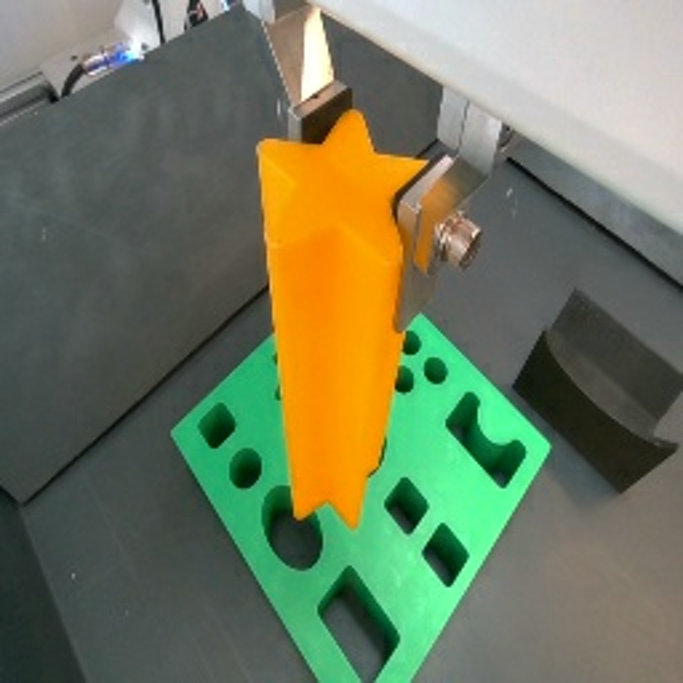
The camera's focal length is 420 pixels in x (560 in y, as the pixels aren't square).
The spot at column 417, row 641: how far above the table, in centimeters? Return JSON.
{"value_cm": 4.8}
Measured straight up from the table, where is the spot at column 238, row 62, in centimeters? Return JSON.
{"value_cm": 13.5}
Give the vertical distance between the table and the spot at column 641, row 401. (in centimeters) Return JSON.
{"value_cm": 1.7}
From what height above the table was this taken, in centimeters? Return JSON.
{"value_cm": 37.3}
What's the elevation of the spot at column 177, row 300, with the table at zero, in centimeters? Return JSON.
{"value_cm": 4.1}
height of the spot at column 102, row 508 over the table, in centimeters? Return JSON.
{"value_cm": 0.0}
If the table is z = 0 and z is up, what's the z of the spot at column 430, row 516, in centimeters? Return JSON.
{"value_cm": 4.8}
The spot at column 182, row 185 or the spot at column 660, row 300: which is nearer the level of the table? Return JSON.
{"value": "spot at column 660, row 300"}
